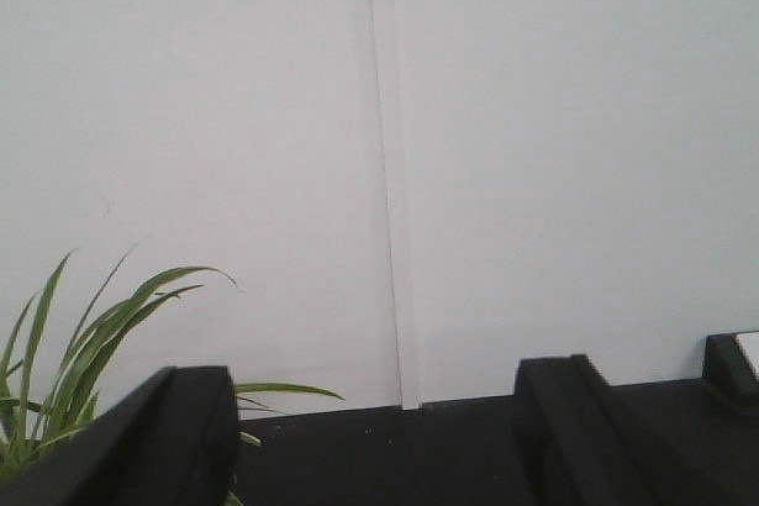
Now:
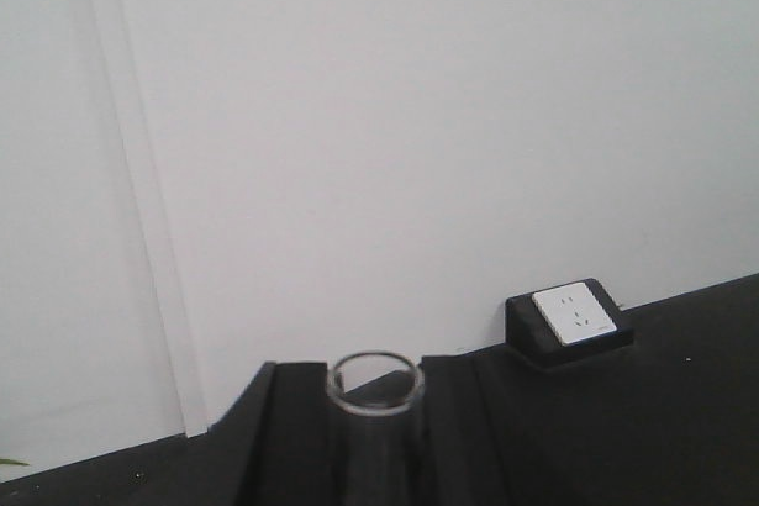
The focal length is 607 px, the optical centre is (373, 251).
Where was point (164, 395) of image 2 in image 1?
[389, 372]
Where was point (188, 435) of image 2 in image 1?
[403, 407]
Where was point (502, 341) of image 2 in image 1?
[699, 375]
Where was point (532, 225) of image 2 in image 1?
[743, 268]
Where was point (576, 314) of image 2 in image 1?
out of view
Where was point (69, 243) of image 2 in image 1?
[338, 245]
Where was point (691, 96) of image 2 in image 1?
out of view
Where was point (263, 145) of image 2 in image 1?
[492, 178]
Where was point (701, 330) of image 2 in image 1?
out of view
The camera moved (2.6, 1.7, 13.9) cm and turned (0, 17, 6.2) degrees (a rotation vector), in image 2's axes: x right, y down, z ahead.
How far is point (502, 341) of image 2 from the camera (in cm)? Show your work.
In image 1: (699, 375)
Lens distortion: small
Corrected for the turn = (699, 375) rotated by (0, -17, -6.2) degrees = (504, 339)
Disparity in x = 504 − 502 = 2 px, too small to triangulate
Depth ≈ 85.7 cm
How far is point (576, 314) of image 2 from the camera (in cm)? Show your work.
In image 1: out of view, so can't triangulate
Depth ≈ 81.6 cm
